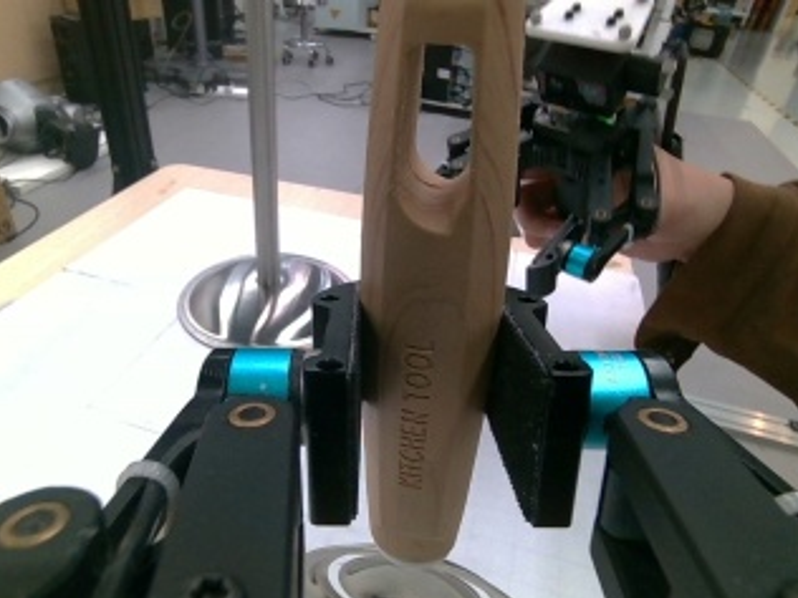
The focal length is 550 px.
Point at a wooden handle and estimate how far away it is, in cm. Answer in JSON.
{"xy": [435, 220], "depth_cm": 8.5}
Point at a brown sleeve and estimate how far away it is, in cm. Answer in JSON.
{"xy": [786, 296], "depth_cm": 32.6}
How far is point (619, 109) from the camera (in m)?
0.281
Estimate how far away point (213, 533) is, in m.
0.051
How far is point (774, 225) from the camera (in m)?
0.324
